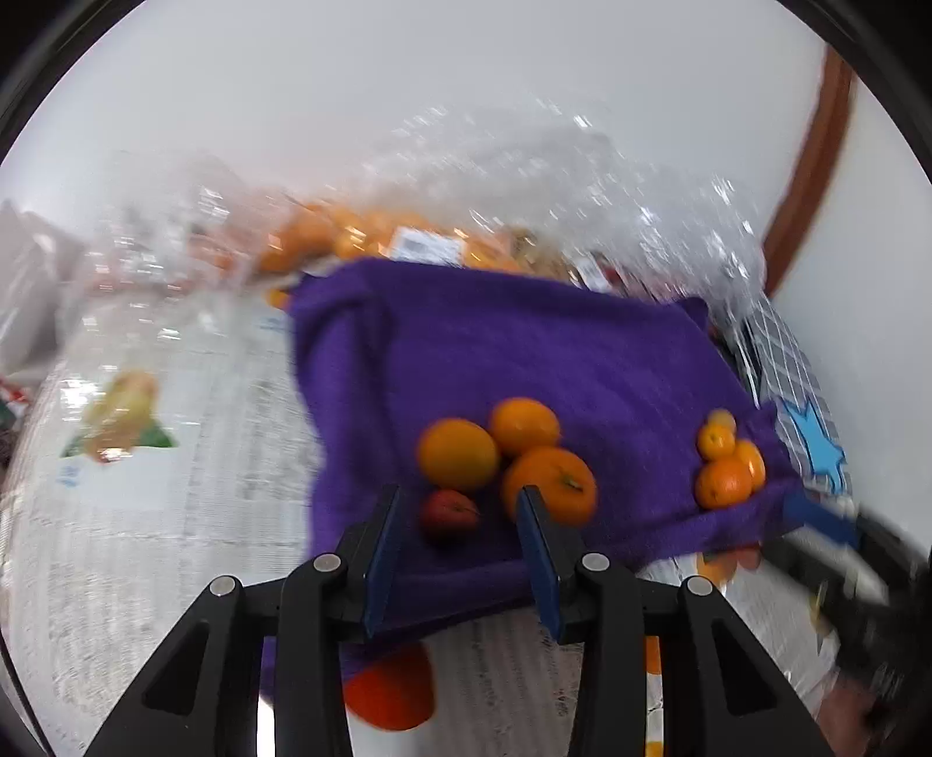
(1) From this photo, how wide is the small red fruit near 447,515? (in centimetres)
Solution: 2.4 centimetres.
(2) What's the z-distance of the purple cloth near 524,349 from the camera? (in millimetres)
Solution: 252 millimetres.
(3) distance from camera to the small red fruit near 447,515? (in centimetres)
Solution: 13.8 centimetres.
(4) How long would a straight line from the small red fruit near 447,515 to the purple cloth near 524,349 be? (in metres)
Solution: 0.150 metres.
